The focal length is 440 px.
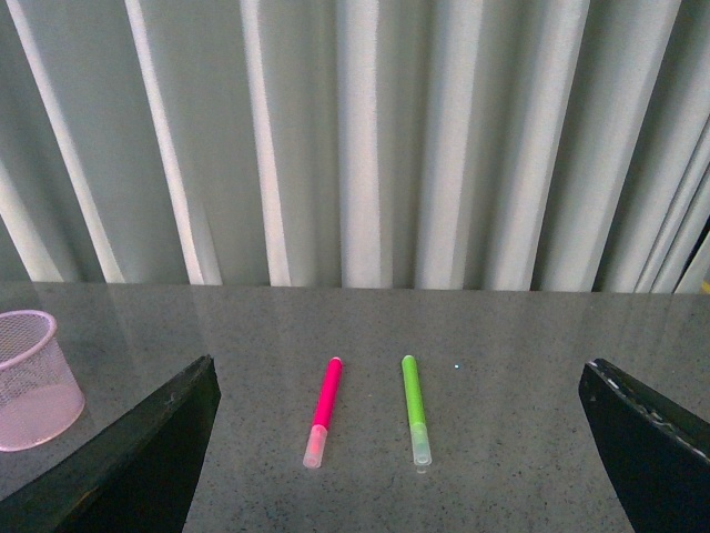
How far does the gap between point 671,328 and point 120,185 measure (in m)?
0.77

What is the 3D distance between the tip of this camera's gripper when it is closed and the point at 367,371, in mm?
409

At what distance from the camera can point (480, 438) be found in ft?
1.36

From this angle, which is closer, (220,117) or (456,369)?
(456,369)

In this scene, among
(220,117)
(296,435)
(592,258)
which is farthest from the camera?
(592,258)

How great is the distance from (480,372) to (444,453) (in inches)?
4.93

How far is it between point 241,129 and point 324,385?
0.35 m

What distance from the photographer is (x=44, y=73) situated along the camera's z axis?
1.638 feet

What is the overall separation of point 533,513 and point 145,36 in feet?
1.95

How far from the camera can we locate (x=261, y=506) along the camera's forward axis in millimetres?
357

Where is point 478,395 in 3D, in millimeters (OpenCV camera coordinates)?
(130, 130, 464)

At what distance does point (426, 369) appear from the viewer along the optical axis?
0.50 m

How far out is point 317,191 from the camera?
631 mm

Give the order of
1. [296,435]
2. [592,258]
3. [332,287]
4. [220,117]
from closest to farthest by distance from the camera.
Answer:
[296,435]
[220,117]
[592,258]
[332,287]

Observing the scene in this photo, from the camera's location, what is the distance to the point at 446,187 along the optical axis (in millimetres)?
578

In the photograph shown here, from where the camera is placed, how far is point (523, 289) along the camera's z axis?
2.154 feet

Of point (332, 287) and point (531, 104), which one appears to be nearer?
point (531, 104)

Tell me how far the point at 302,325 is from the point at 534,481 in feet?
1.06

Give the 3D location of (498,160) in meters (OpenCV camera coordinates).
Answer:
(0.195, -0.152, 0.599)

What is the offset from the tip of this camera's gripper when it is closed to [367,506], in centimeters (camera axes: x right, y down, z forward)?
(0.2, 16.8, 25.6)

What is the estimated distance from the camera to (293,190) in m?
0.60

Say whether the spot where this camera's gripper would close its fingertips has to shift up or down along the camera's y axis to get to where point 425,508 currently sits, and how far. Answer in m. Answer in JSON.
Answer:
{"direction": "down", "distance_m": 0.168}

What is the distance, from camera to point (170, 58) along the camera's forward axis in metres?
0.51

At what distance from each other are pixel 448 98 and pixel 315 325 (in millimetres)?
327

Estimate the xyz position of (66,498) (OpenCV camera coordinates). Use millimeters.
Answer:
(-40, 31, 60)

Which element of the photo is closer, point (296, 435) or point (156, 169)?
point (296, 435)

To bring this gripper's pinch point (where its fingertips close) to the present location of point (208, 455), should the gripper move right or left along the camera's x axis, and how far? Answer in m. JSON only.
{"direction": "left", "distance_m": 0.142}
